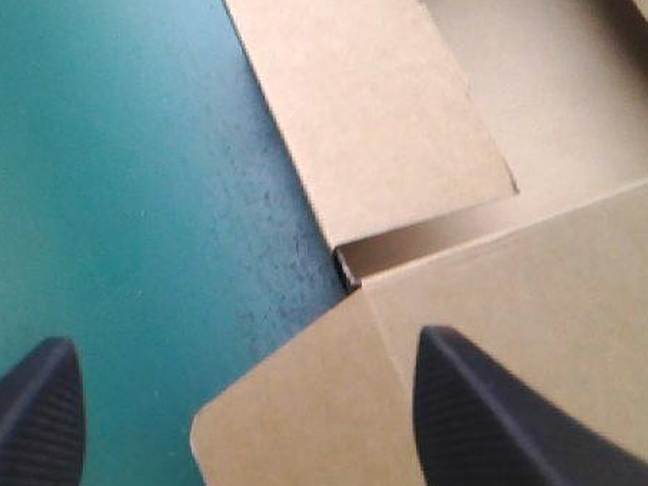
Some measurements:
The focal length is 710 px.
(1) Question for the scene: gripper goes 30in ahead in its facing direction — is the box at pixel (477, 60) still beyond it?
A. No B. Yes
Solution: A
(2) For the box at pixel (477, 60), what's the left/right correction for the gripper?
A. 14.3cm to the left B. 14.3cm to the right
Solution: B
